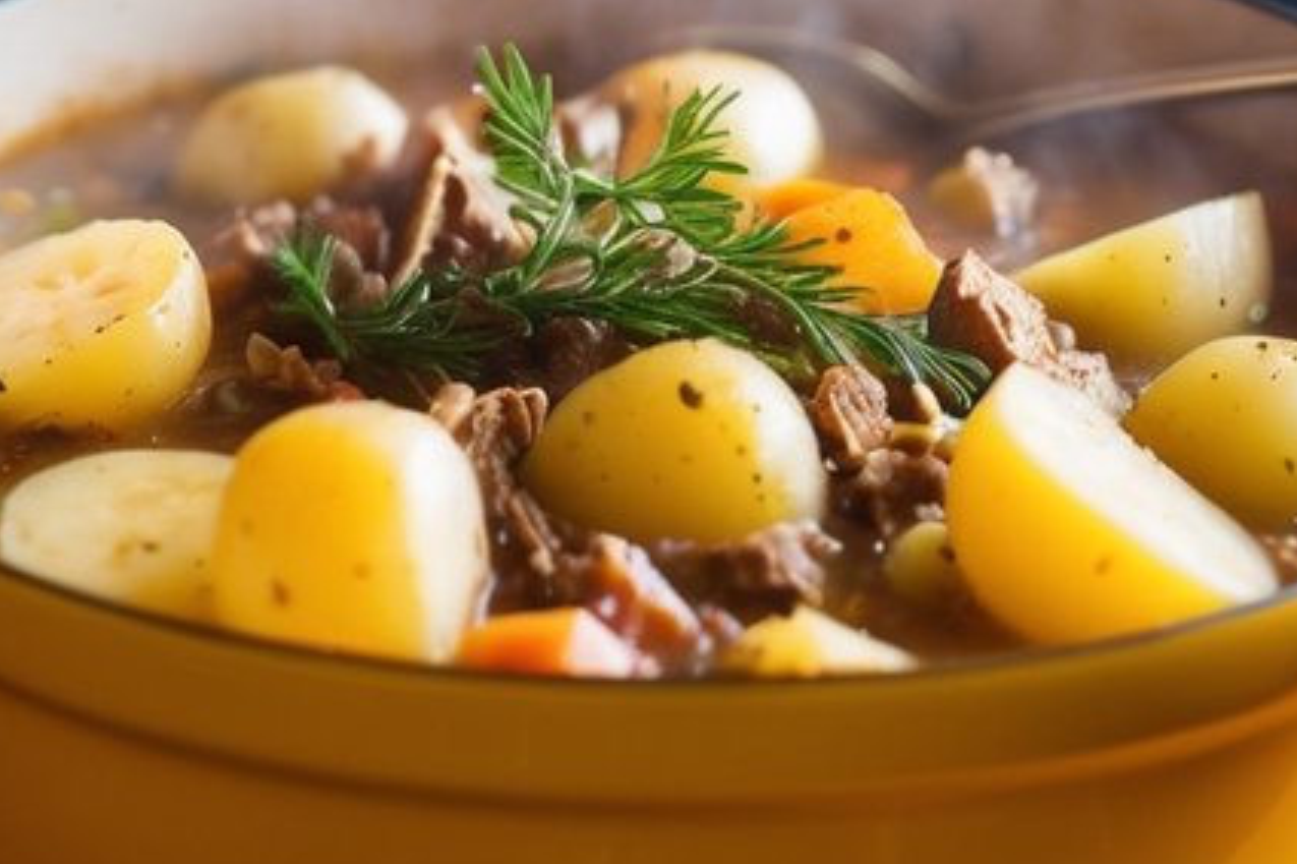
The camera is separated from the chunk of potato at (1084,523) by 85.0 cm.
The nearer to the camera, of the rosemary sprig at (614,267) and the yellow dutch oven at (715,819), is the yellow dutch oven.
From the lens, the surface at (13,47) is about 100.5 cm away.
As for the surface at (1133,783) and the surface at (254,132), the farther away is the surface at (254,132).
Looking through the camera, the surface at (1191,673) is about 79.2 cm away.
distance from the rosemary sprig at (614,267) to the chunk of potato at (1084,523) is roughly 12.3 cm
The segment joining the surface at (13,47) and the yellow dutch oven at (715,819) has a length of 26.4 cm.
